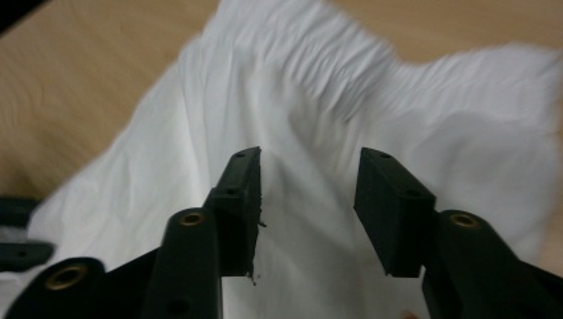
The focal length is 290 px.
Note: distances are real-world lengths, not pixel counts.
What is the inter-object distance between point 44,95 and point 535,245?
389 mm

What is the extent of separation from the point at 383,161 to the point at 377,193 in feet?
0.035

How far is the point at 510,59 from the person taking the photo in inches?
6.89

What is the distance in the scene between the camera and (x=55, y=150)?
234mm

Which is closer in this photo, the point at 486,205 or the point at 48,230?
the point at 486,205

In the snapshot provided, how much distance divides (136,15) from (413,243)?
1.205 ft

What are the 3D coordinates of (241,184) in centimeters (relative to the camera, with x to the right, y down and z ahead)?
(-1.1, 0.7, 8.2)

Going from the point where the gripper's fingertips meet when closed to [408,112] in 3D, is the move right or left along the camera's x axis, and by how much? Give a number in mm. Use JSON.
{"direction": "right", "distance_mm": 71}

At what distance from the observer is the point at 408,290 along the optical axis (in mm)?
117

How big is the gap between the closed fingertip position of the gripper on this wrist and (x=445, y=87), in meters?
0.126

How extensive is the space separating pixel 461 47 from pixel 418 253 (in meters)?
0.173

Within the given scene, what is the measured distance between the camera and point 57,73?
0.293m

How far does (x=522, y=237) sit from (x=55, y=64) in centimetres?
41.5

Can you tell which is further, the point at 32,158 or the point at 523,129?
the point at 32,158

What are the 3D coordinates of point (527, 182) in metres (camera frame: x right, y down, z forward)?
(0.121, 0.012, 0.141)

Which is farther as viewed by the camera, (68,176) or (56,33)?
(56,33)

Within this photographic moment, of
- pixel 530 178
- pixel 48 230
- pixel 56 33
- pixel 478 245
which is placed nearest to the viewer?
pixel 478 245

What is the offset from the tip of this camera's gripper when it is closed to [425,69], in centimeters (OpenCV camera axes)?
(8.6, -6.5, 7.5)

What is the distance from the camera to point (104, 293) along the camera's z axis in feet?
0.185

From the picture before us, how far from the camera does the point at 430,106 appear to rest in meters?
0.177

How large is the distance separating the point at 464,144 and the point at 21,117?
0.361 metres

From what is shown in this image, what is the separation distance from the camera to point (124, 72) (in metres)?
0.267

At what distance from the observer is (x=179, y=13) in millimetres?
301

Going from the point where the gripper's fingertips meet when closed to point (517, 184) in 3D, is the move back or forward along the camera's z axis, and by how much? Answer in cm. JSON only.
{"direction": "forward", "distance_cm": 3.0}

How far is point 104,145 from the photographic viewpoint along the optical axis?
0.224m

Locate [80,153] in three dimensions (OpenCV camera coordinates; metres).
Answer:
(-0.158, -0.004, 0.226)

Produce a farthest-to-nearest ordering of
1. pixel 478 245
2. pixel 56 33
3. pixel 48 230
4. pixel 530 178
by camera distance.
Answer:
pixel 56 33, pixel 48 230, pixel 530 178, pixel 478 245
